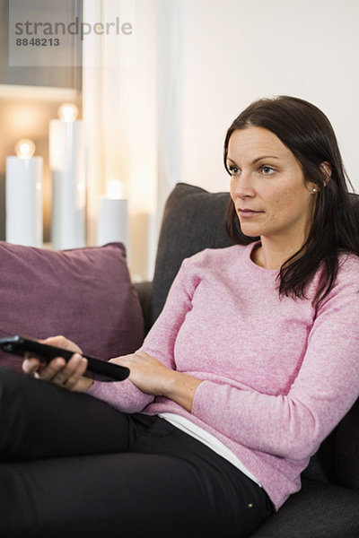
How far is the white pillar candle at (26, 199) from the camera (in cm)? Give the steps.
Edges: (24, 139), (23, 245)
Actual size ≈ 40.3 cm
Apparent size = sqrt((24 - 23)^2 + (245 - 139)^2) = 106 px
Focal length ≈ 770 px
Distance from the camera = focal length * actual size / apparent size = 770 * 40.3 / 106 = 292.7 cm
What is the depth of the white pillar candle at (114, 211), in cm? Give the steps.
Edges: (112, 180), (112, 243)
Actual size ≈ 23.9 cm
Apparent size = 243 - 180 = 63 px
Distance from the camera = focal length * actual size / apparent size = 770 * 23.9 / 63 = 292.1 cm
